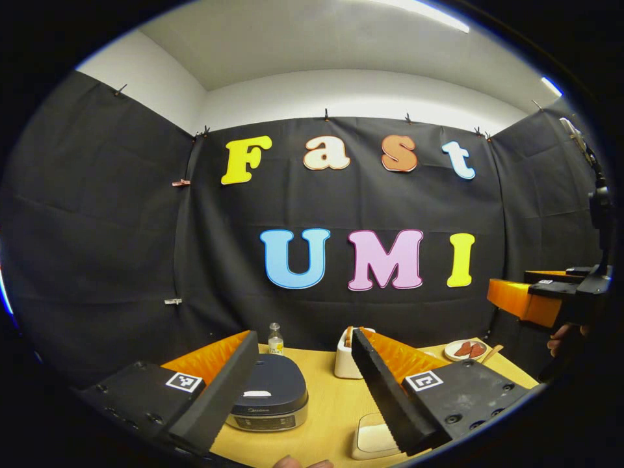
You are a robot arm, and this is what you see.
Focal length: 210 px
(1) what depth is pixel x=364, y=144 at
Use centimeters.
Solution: 99 cm
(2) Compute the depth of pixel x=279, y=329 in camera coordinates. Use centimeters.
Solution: 92 cm
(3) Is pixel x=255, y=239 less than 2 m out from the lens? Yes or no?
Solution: Yes
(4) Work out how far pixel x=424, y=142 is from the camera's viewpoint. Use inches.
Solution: 36 in
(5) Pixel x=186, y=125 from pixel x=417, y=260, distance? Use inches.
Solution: 74 in
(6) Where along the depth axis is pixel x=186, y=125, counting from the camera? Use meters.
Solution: 1.22 m
